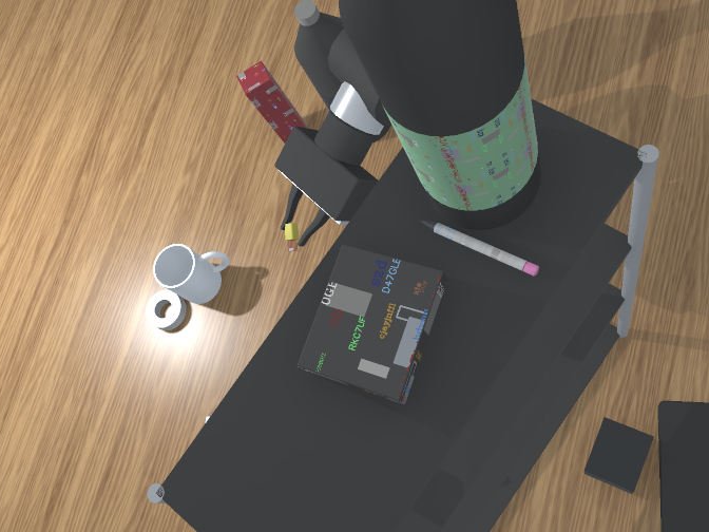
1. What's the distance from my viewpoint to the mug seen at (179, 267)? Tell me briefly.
It's about 4.2 feet away.
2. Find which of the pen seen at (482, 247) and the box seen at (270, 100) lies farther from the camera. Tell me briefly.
Looks like the box.
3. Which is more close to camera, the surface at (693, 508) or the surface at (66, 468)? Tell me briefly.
The nearer one is the surface at (693, 508).
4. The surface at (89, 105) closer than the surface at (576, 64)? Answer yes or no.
No.
